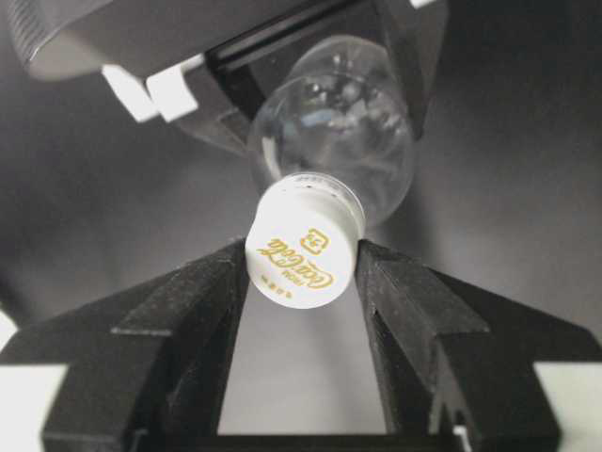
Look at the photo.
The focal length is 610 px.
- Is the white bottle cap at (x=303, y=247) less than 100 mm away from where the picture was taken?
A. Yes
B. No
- B
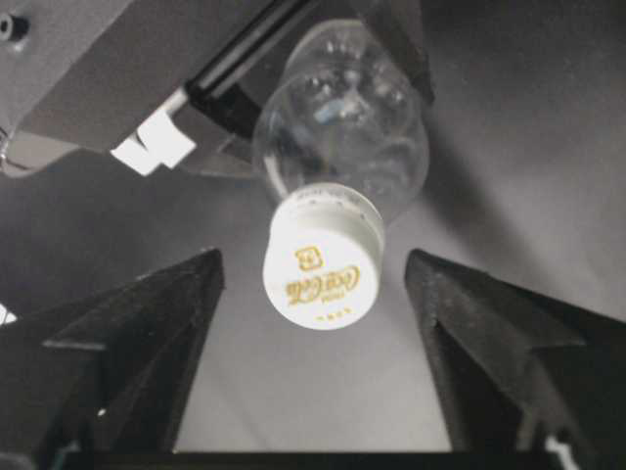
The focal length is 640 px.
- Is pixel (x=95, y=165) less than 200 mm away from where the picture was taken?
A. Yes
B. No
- B
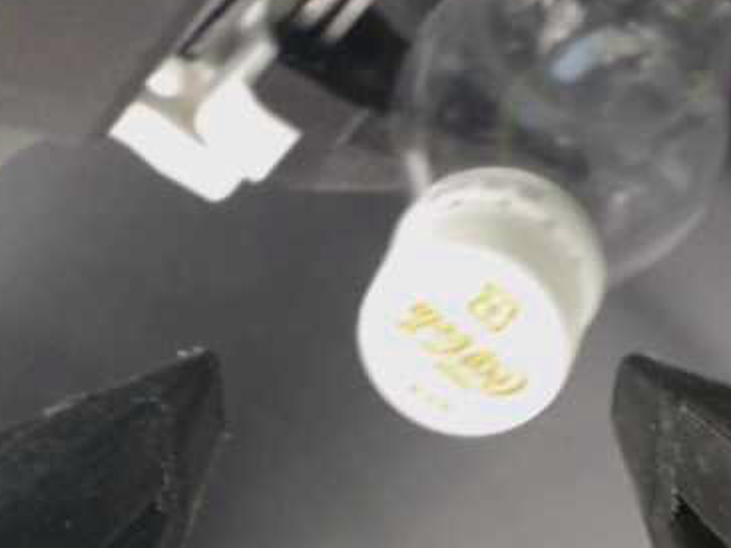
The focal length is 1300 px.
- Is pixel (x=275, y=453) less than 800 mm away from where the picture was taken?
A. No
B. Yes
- B
